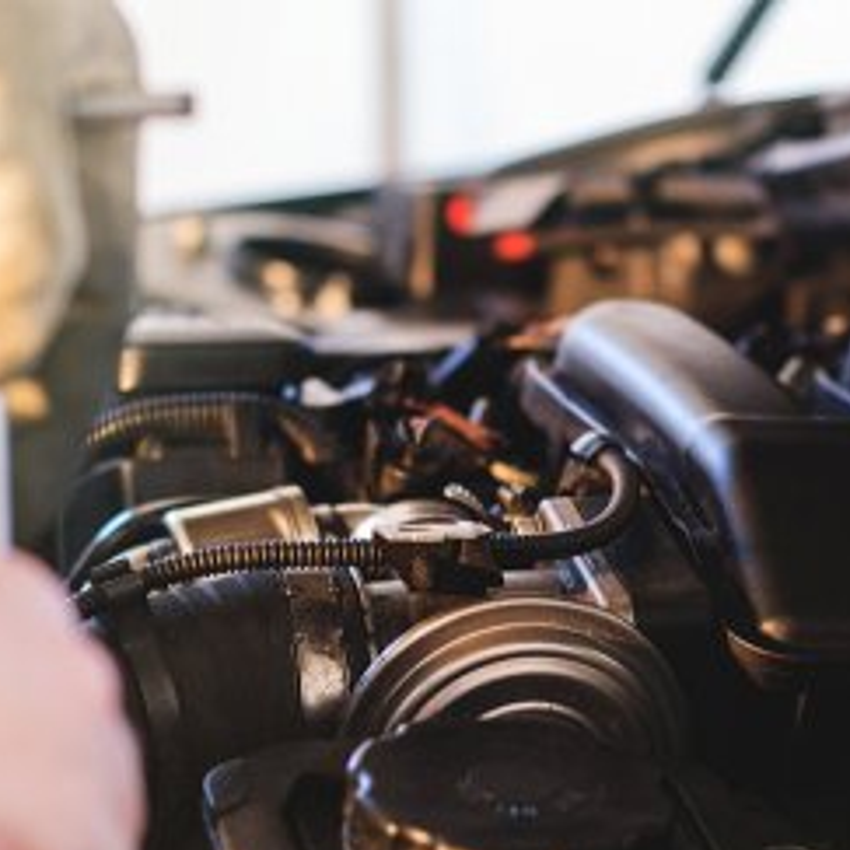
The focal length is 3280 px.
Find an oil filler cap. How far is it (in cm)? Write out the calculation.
Pixel: (505, 823)
Edge pixels: (344, 809), (669, 837)
Span in pixels = sqrt((669 - 344)^2 + (837 - 809)^2) = 326 px
Real span: about 8.1 cm
Distance = focal length * real span / span in pixels = 3280 * 8.1 / 326 = 81.5 cm
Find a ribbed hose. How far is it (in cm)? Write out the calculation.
Pixel: (369, 550)
Edge pixels: (75, 599), (634, 508)
Span in pixels = sqrt((634 - 75)^2 + (599 - 508)^2) = 566 px
Real span: about 15.9 cm
Distance = focal length * real span / span in pixels = 3280 * 15.9 / 566 = 92.1 cm
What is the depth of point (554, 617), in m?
0.89
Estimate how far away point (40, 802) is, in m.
0.65
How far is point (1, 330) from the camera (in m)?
0.80
